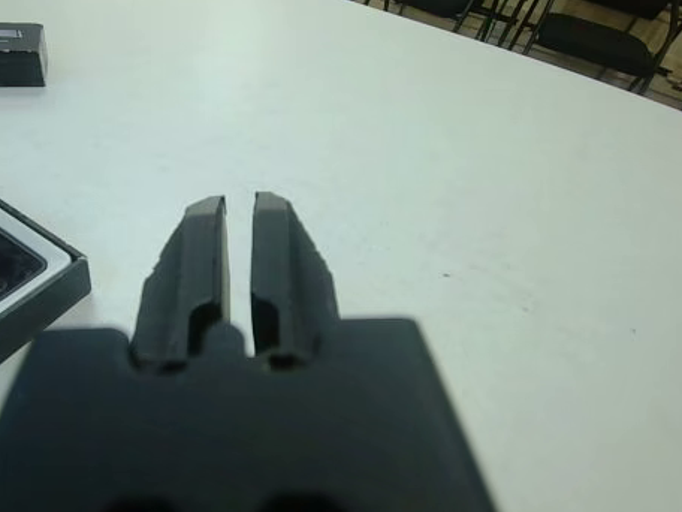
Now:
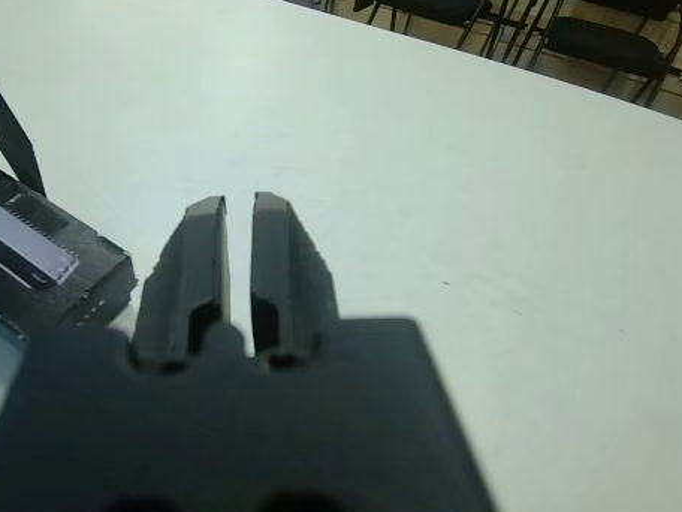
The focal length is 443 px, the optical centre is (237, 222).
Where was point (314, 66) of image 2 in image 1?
[307, 46]
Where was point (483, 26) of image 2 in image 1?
[475, 20]
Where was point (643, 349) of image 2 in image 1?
[655, 349]
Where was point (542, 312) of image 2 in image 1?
[549, 307]
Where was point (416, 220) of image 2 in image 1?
[414, 207]
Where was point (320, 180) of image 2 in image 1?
[313, 162]
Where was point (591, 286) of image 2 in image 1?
[599, 281]
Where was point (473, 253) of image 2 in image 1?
[475, 243]
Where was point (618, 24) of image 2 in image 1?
[608, 22]
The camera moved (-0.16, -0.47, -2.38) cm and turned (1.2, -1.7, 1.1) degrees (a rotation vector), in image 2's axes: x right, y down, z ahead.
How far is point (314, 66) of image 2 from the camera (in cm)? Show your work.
Match in image 1: (307, 46)
Lens distortion: small
Without the rotation = (307, 46) rotated by (-1.2, 1.7, -1.1) degrees = (317, 54)
Parallax in y = 54 − 66 = -12 px
Pixels from centre = 54 − 222 = -168 px
Depth = (focal length × move down − pixels from centre × move ahead) ÷ parallax = (443 × (-0.47) − (-168) × (-2.38)) ÷ (-12) = (-208.21 − 399.84) ÷ (-12) = -608.05 ÷ (-12) = 50.7 cm
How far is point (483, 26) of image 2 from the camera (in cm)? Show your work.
Match in image 1: (475, 20)
Lens distortion: small
Without the rotation = (475, 20) rotated by (-1.2, 1.7, -1.1) degrees = (486, 23)
Parallax in x = 486 − 483 = 3 px, too small to triangulate
Depth ≈ 219.8 cm
